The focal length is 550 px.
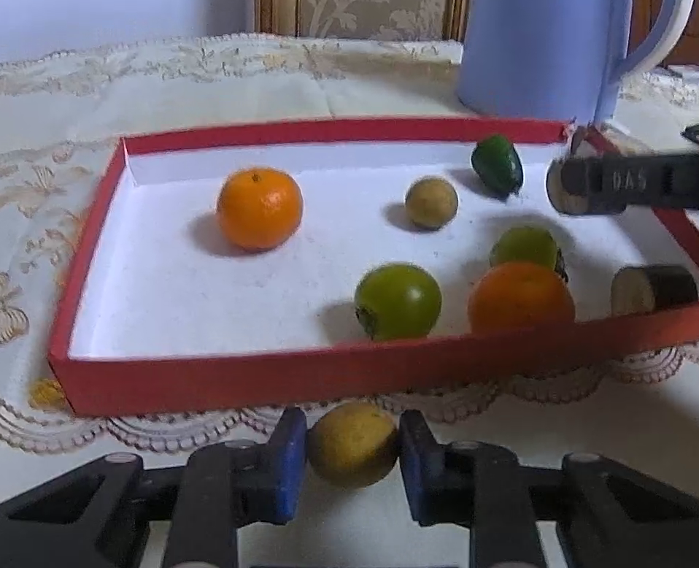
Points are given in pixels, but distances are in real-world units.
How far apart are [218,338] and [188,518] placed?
160mm

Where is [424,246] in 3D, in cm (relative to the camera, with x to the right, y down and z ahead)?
(4.0, -2.0, 29.0)

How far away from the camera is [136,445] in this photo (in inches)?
7.31

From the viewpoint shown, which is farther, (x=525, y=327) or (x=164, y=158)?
(x=164, y=158)

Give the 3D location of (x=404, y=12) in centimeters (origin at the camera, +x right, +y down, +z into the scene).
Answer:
(10.0, -49.8, 90.7)

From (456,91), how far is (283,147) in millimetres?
239

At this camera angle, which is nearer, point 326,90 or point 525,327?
point 525,327

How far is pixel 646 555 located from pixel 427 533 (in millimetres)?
116

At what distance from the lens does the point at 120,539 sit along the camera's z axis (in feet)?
0.246

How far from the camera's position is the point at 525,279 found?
0.218m

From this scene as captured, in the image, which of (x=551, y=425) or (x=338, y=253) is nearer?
(x=551, y=425)

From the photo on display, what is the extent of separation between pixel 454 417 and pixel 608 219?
20.1 centimetres

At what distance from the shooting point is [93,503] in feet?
0.246

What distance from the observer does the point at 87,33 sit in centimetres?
81.5

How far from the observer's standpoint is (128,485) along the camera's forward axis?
0.083 metres

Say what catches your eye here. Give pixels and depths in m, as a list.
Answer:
- small yellow-brown fruit (353, 444): 0.133 m
- red tray (255, 378): 0.188 m

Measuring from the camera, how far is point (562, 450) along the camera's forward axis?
0.638 ft

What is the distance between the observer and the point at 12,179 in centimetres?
33.3
